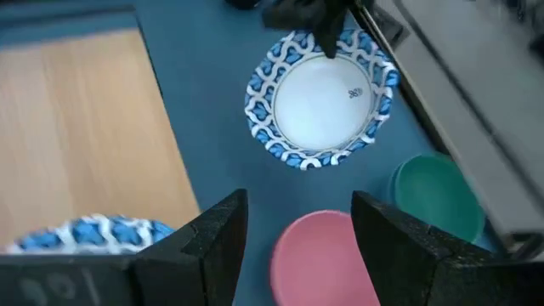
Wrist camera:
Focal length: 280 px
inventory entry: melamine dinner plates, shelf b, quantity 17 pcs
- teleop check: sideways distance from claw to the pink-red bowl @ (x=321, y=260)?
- For the fingers to line up with the pink-red bowl @ (x=321, y=260), the hand should shift 5.1cm to the right.
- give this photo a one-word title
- tableware
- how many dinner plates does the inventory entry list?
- 17 pcs
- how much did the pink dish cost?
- i can't tell its price from a photo.
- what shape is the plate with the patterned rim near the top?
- round, with a wavy edge
